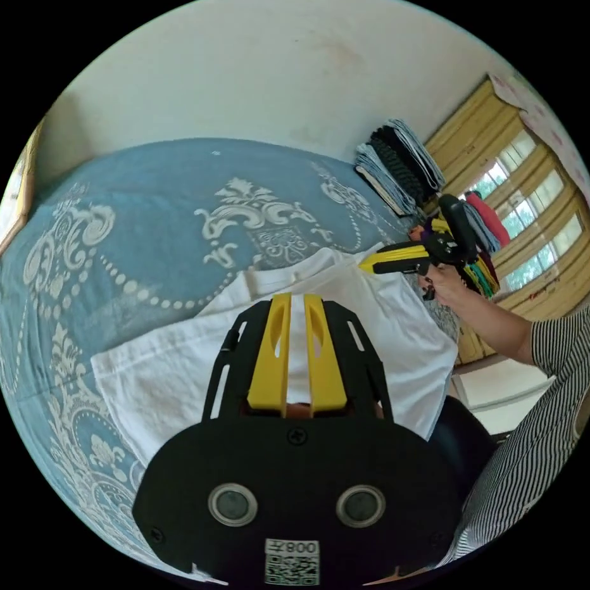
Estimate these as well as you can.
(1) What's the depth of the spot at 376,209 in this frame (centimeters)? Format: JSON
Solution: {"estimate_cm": 63.9}
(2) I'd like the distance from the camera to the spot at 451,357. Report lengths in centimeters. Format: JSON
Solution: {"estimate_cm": 33.5}
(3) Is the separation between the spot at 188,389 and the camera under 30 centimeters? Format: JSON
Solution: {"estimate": true}
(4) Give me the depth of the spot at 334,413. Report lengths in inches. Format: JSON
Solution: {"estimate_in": 2.3}
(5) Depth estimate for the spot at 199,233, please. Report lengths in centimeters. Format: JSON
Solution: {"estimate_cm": 25.2}
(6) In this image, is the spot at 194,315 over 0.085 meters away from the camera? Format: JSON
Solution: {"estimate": true}
